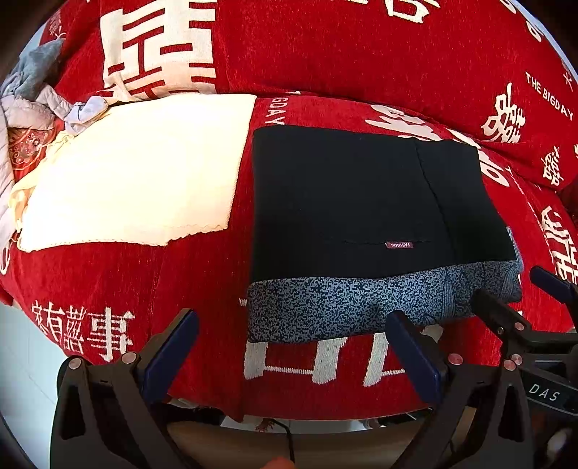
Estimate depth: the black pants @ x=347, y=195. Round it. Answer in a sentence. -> Looking through the camera, the black pants @ x=347, y=195 is about 16 centimetres away.
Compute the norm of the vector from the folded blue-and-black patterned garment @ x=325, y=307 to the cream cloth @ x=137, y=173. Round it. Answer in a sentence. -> The distance separating the folded blue-and-black patterned garment @ x=325, y=307 and the cream cloth @ x=137, y=173 is roughly 30 centimetres.
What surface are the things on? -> A red cover with cream patterns
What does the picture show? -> A folded black garment with a speckled grey-blue band and a cream cloth lie on a red patterned cover, with dark gripper parts in the foreground.
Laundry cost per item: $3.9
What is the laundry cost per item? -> The laundry cost is $3.9 per item.
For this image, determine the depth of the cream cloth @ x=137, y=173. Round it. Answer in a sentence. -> Relative to the camera, the cream cloth @ x=137, y=173 sits at a depth of 25 centimetres.
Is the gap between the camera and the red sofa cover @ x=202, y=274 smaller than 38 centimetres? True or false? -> true
